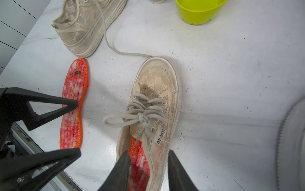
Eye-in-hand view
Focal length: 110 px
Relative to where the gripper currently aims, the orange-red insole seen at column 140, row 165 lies 1.3 cm left and 7.9 cm down.
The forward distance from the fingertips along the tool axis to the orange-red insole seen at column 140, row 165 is 4.2 cm.
